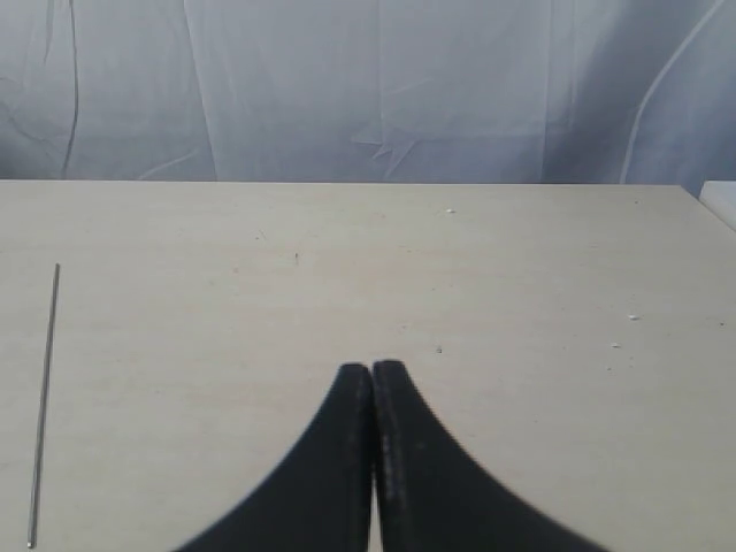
Query: How much distance separates the camera from the skewer, in centimeters? Just the number.
Result: 39.1
